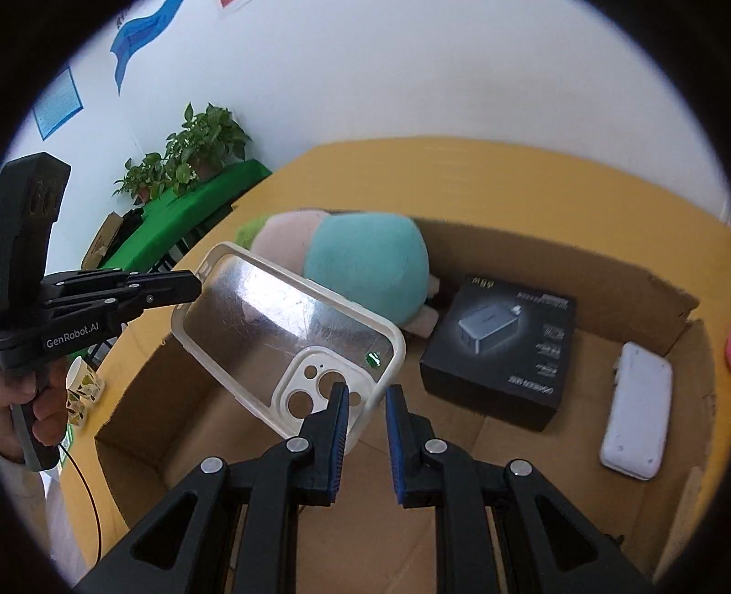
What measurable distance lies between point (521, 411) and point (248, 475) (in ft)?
0.54

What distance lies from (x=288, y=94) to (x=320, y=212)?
81.5 cm

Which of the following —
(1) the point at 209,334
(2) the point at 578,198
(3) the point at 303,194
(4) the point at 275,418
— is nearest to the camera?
(4) the point at 275,418

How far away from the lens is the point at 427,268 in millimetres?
219

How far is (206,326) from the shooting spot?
0.535 feet

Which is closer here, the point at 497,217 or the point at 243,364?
the point at 243,364

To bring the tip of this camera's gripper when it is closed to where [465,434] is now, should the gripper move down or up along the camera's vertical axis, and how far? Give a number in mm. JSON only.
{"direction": "down", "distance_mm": 51}

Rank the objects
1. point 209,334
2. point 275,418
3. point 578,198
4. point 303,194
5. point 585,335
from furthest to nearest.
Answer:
point 303,194
point 578,198
point 585,335
point 209,334
point 275,418

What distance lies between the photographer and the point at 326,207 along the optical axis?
468mm

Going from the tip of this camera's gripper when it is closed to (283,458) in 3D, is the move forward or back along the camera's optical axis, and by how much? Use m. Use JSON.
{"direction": "back", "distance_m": 0.062}

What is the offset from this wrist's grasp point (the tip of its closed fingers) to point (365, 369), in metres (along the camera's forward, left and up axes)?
(0.005, 0.002, 0.009)

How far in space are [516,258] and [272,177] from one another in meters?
0.71

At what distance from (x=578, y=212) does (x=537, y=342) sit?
316 millimetres

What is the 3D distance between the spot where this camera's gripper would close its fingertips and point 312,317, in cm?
5.1

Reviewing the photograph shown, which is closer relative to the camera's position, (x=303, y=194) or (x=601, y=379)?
(x=601, y=379)

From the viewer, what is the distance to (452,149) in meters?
0.55

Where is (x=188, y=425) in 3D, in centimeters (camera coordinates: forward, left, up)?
(23.6, 18.8, -11.7)

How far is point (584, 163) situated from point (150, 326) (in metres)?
0.95

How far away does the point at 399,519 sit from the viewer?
0.500 ft

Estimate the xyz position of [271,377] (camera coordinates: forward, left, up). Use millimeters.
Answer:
(145, 52, -35)

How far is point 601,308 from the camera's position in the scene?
18.8 centimetres

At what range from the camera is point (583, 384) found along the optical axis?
172mm

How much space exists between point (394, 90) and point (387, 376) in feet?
2.50

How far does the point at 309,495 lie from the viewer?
0.201ft

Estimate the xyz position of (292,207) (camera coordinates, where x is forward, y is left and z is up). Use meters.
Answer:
(0.505, 0.143, 0.206)

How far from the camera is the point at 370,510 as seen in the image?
0.527 ft
